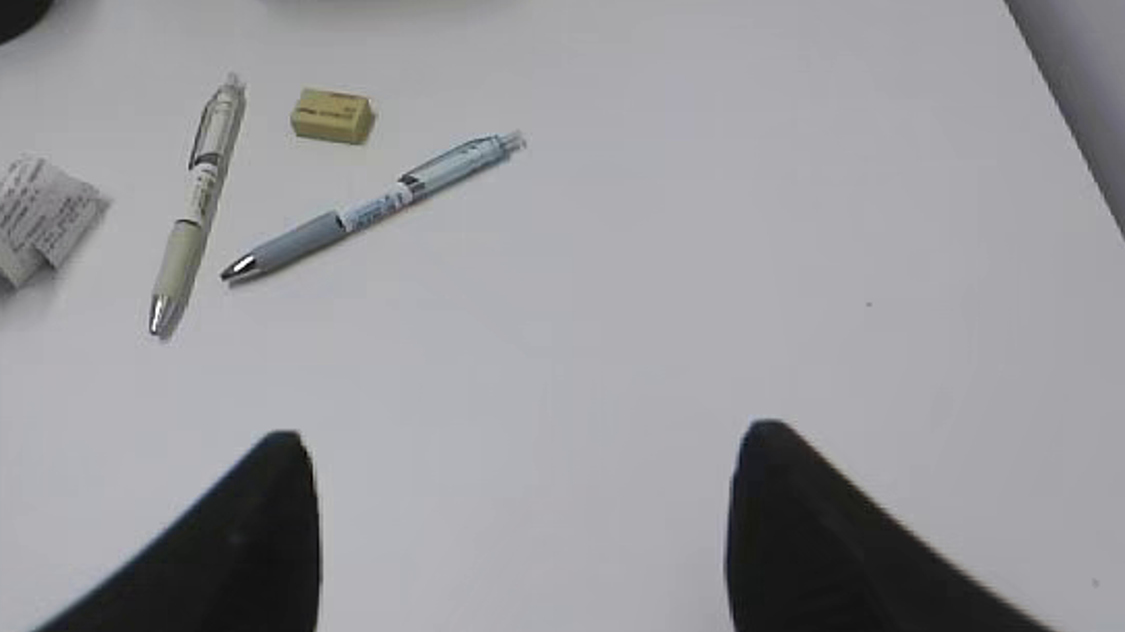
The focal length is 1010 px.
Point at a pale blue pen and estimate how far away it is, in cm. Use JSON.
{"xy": [483, 154], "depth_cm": 44.8}
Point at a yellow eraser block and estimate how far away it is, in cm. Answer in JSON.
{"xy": [322, 115], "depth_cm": 46.1}
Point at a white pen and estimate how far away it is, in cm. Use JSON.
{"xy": [222, 119], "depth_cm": 46.6}
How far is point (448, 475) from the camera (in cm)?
36.9
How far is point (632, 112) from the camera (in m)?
0.468
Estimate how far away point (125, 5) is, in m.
0.526
